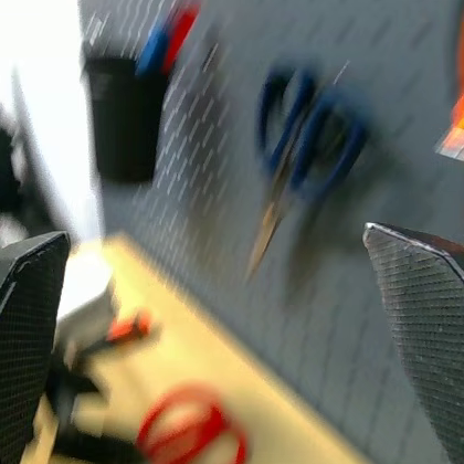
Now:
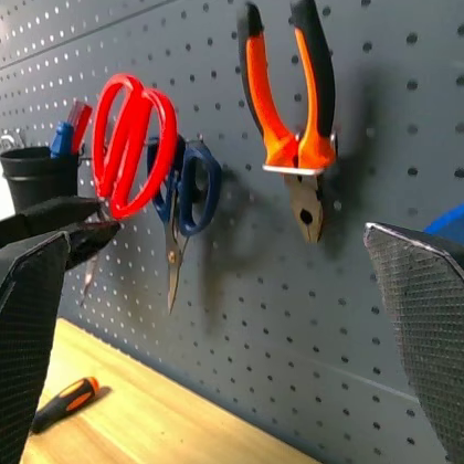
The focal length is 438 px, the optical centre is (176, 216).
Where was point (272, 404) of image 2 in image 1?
[342, 391]
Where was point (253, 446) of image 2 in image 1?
[311, 431]
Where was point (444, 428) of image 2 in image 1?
on the gripper
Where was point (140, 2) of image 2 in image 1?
out of view
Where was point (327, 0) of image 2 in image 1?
out of view
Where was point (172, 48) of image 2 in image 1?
out of view
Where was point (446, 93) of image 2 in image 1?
out of view
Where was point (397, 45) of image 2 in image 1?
out of view
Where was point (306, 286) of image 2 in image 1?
hidden
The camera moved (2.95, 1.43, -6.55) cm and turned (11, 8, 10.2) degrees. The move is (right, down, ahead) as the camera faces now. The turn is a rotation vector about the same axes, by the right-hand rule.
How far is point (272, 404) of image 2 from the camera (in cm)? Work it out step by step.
In image 1: (342, 391)
Lens distortion: small
With the camera's turn undone = (342, 391) rotated by (-11, -8, -10.2) degrees = (324, 456)
Shift in x = 324 − 272 = 52 px
Pixels from centre = 324 − 176 = 148 px
Depth = (focal length × move right − pixels from centre × move ahead) ÷ shift = (438 × 2.95 − 148 × (-6.55)) ÷ 52 = (1292.1 − (-969.4)) ÷ 52 = 2261.5 ÷ 52 = 43.5 cm
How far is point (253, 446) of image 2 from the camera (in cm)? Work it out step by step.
In image 1: (311, 431)
Lens distortion: small
With the camera's turn undone = (311, 431) rotated by (-11, -8, -10.2) degrees = (304, 510)
Shift in y = 510 − 446 = 64 px
Pixels from centre = 510 − 216 = 294 px
Depth = (focal length × move down − pixels from centre × move ahead) ÷ shift = (438 × 1.43 − 294 × (-6.55)) ÷ 64 = (626.34 − (-1925.7)) ÷ 64 = 2552.04 ÷ 64 = 39.9 cm
